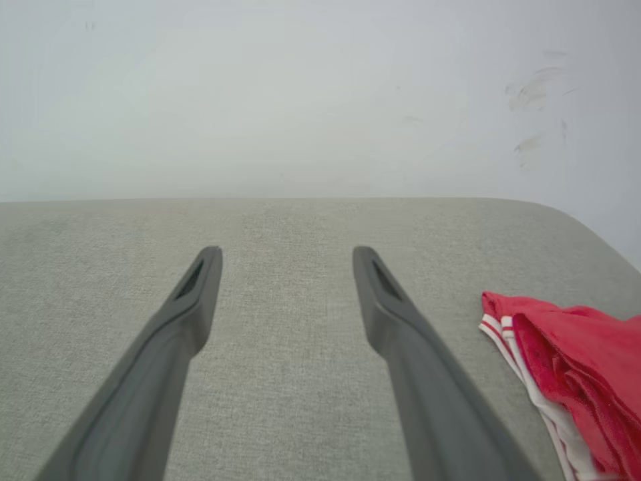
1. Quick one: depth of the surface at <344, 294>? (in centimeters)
Roughly 29.5 cm from the viewpoint.
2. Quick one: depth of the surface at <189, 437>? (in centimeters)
Roughly 19.2 cm from the viewpoint.
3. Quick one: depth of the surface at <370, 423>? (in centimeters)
Roughly 20.6 cm from the viewpoint.
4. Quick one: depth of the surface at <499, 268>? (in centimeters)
Roughly 33.6 cm from the viewpoint.
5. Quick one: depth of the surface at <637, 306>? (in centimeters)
Roughly 30.6 cm from the viewpoint.
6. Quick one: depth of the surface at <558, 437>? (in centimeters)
Roughly 20.7 cm from the viewpoint.
